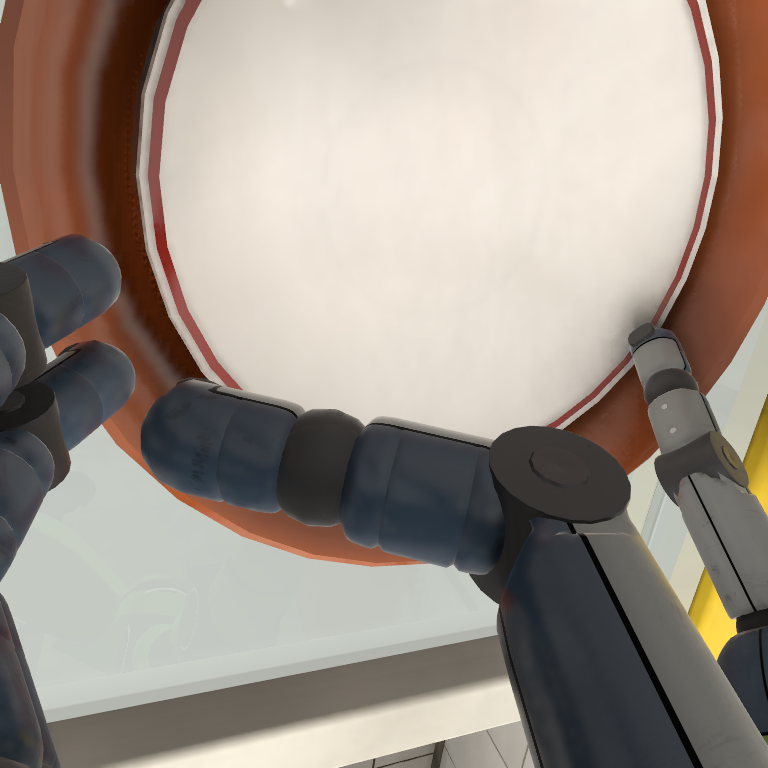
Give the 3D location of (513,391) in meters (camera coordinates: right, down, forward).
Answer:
(0.054, 0.003, 0.250)

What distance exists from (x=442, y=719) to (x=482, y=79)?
1.030ft

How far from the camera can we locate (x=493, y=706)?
1.112 ft

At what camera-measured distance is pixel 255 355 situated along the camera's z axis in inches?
7.97

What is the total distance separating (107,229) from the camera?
0.181 m

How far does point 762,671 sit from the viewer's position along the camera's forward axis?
0.500ft

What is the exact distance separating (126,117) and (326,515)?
0.158 metres

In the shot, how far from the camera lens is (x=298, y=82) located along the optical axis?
0.608 feet

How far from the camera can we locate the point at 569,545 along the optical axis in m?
0.071

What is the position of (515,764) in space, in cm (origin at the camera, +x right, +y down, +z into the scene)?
(29.4, 84.9, 133.6)

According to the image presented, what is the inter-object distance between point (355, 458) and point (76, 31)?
0.444 ft

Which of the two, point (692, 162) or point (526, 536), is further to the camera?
point (692, 162)

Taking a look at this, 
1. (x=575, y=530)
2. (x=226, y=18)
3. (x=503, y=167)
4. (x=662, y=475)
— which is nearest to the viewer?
(x=575, y=530)

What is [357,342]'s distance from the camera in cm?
22.7

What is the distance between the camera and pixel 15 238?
0.483ft

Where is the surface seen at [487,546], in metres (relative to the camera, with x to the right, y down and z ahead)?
(0.014, 0.022, 0.081)

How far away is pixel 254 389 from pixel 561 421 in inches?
5.07

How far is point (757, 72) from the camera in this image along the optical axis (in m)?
0.219

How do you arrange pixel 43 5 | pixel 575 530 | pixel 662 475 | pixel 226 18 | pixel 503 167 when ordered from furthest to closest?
pixel 503 167, pixel 662 475, pixel 226 18, pixel 43 5, pixel 575 530

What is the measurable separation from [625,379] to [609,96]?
0.384ft

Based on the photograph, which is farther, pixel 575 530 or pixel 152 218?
pixel 152 218

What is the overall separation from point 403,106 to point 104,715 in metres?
0.301

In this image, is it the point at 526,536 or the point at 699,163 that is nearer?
the point at 526,536
